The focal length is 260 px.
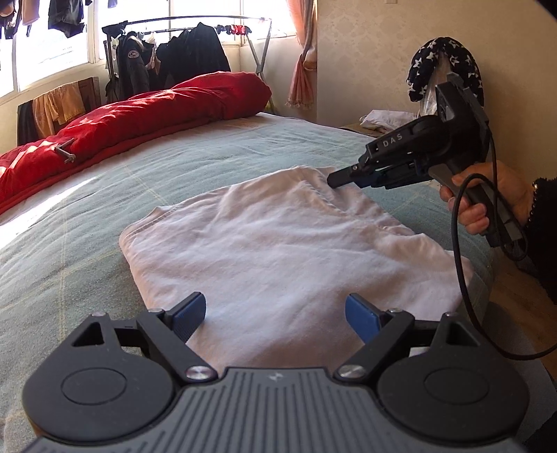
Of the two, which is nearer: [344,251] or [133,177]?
[344,251]

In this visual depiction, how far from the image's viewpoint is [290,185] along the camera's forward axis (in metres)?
0.311

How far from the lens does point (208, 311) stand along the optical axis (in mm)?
167

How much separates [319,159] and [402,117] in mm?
980

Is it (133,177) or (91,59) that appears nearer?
(133,177)

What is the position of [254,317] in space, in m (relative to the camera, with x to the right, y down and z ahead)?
(-0.014, 0.053, 0.163)

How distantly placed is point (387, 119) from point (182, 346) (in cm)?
137.6

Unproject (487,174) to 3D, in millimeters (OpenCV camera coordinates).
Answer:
(211, -61, 195)

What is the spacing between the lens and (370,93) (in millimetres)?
1463

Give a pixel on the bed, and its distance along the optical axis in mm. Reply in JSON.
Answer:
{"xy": [104, 216], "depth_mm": 332}

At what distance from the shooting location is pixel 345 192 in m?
0.305

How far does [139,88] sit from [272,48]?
136.2cm

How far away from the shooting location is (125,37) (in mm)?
1012

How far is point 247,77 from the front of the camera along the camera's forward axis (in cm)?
84.7

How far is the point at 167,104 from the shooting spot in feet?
2.254

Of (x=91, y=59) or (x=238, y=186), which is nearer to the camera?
(x=238, y=186)

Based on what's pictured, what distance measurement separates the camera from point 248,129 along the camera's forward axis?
726mm

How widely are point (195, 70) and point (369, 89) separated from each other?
3.928 feet
